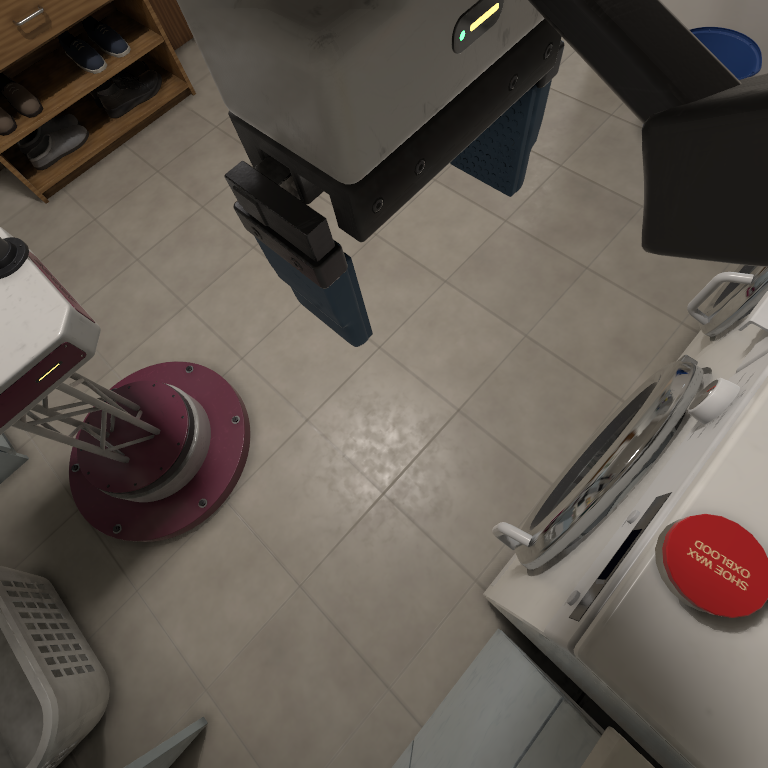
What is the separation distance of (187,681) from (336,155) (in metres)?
1.39

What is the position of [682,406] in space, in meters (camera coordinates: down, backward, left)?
(0.030, -0.590, -0.403)

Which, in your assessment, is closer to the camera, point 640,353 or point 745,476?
point 745,476

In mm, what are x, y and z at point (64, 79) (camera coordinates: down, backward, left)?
(-1243, -1781, 1304)

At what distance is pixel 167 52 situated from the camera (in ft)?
6.23

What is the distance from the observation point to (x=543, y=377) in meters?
1.32

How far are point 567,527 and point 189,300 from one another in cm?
146.3

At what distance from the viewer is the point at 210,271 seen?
162.8cm

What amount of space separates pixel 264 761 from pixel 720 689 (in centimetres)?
111.4

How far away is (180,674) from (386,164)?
1397mm

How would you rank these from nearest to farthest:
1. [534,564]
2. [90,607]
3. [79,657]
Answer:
[534,564], [79,657], [90,607]

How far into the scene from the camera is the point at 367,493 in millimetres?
1248

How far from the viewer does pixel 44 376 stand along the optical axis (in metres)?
0.74

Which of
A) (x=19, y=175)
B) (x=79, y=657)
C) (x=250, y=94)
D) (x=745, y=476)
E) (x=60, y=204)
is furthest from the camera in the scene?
(x=60, y=204)

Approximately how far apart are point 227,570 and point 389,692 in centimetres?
52.6

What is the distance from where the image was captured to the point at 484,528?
46.31 inches

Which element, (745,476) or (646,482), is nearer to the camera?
(745,476)

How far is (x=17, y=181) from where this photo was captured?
195.6 cm

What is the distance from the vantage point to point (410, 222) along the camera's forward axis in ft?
5.27

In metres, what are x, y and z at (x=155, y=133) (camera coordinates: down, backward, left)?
(-1.132, -1.973, 1.033)

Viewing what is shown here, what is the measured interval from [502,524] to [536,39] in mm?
680

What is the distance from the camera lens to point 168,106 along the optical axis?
2.01m

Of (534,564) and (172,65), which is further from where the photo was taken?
(172,65)
